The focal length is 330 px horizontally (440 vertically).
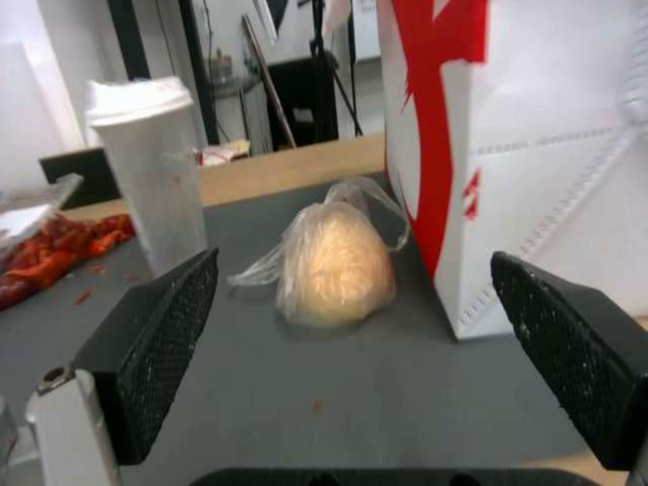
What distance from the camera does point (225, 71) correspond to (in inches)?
73.17

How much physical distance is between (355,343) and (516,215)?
118 mm

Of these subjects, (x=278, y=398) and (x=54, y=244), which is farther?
(x=54, y=244)

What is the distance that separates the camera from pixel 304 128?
8.795 feet

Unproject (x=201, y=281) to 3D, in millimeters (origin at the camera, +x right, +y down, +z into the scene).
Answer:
(-41, 10, 110)

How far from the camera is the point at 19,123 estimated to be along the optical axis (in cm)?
65.9

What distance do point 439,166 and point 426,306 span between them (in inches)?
3.18

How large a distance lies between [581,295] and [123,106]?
334mm

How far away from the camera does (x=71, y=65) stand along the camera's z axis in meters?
0.705

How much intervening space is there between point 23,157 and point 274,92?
6.436 ft

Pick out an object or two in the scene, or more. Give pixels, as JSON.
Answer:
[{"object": "clear plastic bag", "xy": [335, 267]}, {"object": "upright clear white-lidded cup", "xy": [150, 169]}]

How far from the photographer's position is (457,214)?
192 millimetres

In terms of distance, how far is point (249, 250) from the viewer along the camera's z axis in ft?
1.282

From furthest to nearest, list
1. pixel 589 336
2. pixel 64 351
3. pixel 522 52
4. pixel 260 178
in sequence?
pixel 260 178 > pixel 64 351 > pixel 522 52 > pixel 589 336

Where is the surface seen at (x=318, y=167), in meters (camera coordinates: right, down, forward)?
(-0.013, -0.106, 0.611)

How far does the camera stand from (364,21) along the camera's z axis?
2.236 meters

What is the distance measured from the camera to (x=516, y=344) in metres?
0.204

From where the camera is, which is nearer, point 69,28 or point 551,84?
point 551,84
